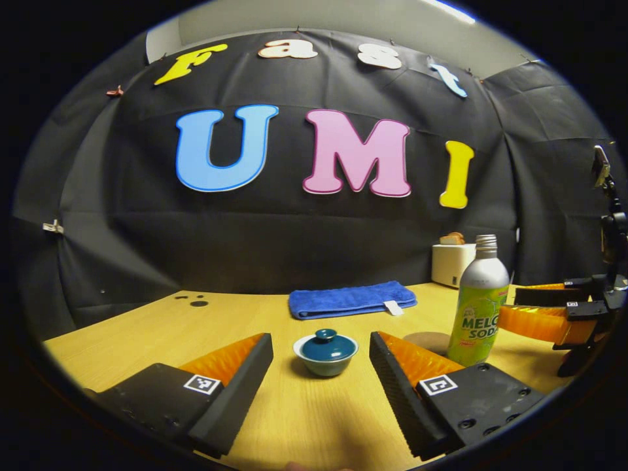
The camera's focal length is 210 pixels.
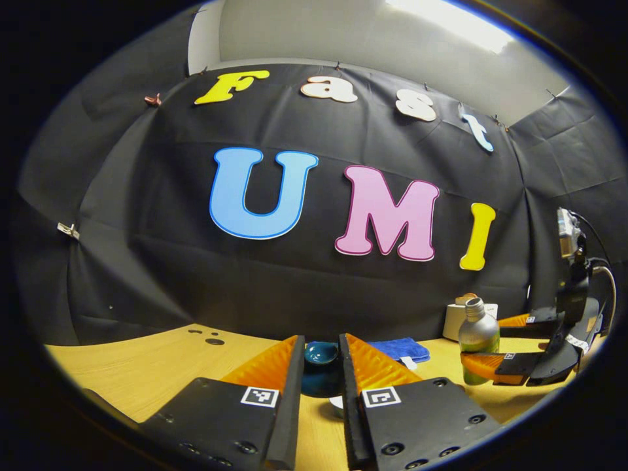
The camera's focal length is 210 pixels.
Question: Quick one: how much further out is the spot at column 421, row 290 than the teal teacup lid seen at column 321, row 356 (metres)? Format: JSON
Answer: {"answer_m": 0.546}

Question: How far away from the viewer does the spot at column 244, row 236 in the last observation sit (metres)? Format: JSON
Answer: {"answer_m": 0.602}

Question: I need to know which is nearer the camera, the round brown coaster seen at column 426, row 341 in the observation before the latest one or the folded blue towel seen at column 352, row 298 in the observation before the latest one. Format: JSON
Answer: {"answer": "round brown coaster"}

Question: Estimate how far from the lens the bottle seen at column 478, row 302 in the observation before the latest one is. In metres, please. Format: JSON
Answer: {"answer_m": 0.164}

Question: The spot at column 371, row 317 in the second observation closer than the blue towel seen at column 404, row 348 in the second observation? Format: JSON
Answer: {"answer": false}

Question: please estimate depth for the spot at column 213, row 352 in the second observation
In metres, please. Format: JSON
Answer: {"answer_m": 0.413}

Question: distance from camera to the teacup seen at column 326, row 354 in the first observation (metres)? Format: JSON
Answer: {"answer_m": 0.206}

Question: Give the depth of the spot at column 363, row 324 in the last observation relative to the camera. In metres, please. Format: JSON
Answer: {"answer_m": 0.623}

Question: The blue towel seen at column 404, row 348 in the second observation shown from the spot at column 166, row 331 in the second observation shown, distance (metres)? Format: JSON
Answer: {"answer_m": 0.711}

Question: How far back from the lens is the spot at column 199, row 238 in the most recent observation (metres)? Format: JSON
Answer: {"answer_m": 0.586}

